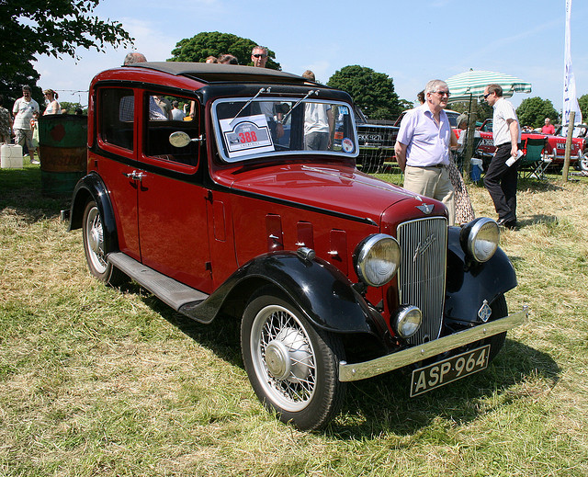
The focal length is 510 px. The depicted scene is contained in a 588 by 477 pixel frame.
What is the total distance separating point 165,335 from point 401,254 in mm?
1932

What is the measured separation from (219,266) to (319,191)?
3.01 feet

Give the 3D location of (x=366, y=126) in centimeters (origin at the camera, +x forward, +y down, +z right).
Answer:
(1144, -252, 162)

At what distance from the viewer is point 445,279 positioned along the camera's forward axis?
2.96 metres

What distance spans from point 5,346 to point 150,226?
1.27 m

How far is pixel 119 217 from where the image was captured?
169 inches

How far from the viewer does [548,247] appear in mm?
6090

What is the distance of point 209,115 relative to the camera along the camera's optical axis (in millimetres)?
3250

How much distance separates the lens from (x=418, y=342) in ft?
9.25

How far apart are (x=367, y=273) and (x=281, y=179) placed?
3.08 feet

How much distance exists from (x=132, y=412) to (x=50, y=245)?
3.60 m

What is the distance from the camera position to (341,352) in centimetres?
242

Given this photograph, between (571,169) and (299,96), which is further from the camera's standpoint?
(571,169)

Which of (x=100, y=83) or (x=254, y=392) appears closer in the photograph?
(x=254, y=392)

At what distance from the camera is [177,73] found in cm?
355

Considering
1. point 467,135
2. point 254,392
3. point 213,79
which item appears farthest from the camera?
point 467,135

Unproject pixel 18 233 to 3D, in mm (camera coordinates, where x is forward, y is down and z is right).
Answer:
(6074, -55, -3288)

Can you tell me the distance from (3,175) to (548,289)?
9.91 meters

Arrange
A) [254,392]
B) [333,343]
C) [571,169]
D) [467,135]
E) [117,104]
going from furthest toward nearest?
[571,169]
[467,135]
[117,104]
[254,392]
[333,343]

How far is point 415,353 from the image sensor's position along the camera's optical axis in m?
2.42

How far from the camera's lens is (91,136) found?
4.63 meters

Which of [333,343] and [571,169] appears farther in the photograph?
[571,169]

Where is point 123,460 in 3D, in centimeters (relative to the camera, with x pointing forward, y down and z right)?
(238, 104, -80)
